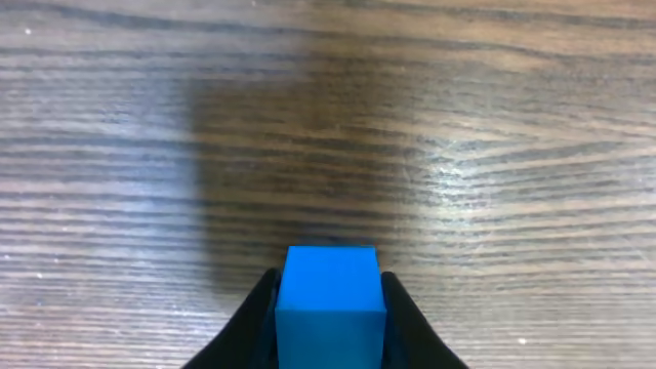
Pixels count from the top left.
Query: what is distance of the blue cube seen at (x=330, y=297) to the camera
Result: The blue cube seen at (x=330, y=297) sits about 3.1in away.
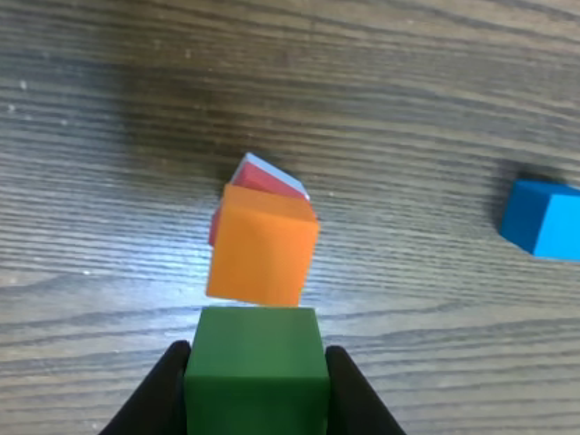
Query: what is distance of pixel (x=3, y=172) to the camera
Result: Pixel (x=3, y=172) sits about 7.0in away.
